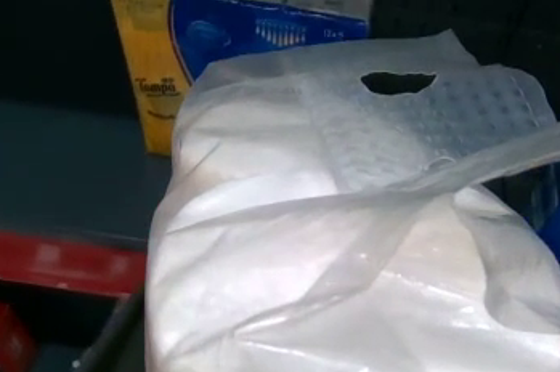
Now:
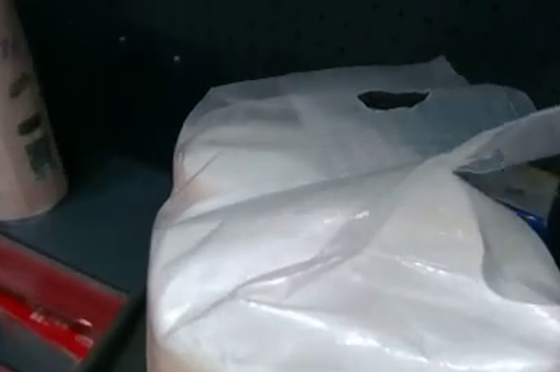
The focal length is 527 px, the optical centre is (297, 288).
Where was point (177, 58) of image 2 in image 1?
out of view
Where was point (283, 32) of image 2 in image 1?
out of view
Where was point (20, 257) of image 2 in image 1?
out of view
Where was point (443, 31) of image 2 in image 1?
out of view
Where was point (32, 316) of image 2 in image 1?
out of view
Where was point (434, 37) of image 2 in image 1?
out of view
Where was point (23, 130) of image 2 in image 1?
out of view
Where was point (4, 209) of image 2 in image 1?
out of view
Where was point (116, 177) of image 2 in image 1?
out of view
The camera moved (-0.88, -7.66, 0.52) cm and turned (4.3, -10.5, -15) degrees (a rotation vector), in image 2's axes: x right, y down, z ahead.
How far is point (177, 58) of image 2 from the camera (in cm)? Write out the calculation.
Match in image 1: out of view, so can't triangulate
Estimated depth ≈ 61.2 cm
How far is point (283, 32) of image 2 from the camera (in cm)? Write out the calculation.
Match in image 1: out of view, so can't triangulate
Estimated depth ≈ 53.4 cm
